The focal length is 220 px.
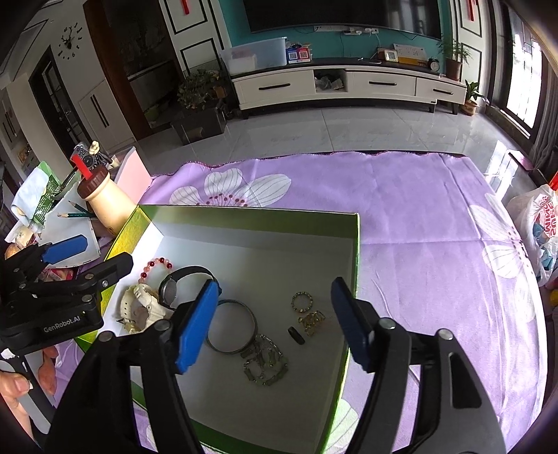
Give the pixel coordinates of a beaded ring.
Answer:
(302, 301)

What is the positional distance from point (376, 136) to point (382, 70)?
61.3 centimetres

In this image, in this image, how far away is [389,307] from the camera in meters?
0.186

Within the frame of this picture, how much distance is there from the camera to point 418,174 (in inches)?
11.47

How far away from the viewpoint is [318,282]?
216 millimetres

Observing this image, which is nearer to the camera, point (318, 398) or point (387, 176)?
point (318, 398)

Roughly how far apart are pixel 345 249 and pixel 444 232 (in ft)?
0.498

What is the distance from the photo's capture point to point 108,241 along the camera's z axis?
1.087 ft

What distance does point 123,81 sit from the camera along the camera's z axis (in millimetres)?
1550

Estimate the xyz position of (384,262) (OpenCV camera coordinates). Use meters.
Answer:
(0.121, 0.040, 0.217)

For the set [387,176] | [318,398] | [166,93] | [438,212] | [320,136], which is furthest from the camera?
[166,93]

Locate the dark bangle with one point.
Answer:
[232,327]

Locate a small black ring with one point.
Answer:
(296, 336)

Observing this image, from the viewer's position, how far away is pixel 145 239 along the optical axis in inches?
10.56

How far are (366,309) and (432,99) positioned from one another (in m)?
2.027

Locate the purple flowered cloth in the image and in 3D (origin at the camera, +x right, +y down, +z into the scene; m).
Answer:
[419,224], at (0.187, -0.004, 0.237)

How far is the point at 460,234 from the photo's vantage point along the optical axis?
21.1 cm

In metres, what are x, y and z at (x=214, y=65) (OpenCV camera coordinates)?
(-0.535, -1.401, 1.417)

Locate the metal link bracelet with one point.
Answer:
(265, 361)

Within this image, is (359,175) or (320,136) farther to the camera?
(320,136)

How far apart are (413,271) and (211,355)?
236 millimetres

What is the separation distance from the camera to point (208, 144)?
146.5 centimetres
